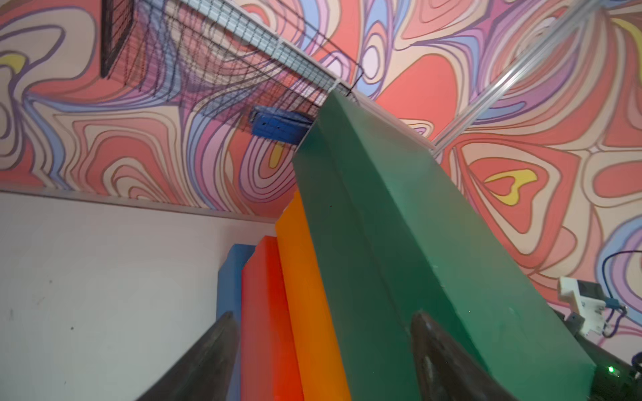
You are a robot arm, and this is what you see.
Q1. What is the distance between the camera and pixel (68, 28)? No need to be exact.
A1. Maybe 0.33 metres.

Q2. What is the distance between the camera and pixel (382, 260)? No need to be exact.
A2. Maybe 0.18 metres.

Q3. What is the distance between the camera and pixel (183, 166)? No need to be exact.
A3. Maybe 0.54 metres.

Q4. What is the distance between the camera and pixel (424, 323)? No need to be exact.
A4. Maybe 0.08 metres.

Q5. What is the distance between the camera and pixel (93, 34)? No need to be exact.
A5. Maybe 0.34 metres.

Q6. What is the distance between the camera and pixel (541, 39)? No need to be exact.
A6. Maybe 0.56 metres.

